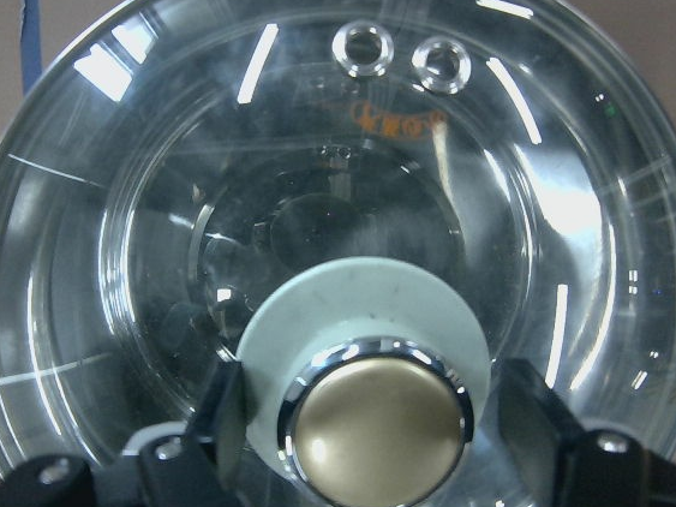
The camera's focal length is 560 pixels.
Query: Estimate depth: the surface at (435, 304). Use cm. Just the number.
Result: 14.3
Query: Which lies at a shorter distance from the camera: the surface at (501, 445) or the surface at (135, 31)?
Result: surface at (135, 31)
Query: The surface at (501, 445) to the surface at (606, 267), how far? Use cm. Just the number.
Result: 8.6
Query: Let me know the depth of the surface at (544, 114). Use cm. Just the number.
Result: 15.5
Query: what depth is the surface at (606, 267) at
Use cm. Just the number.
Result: 16.2
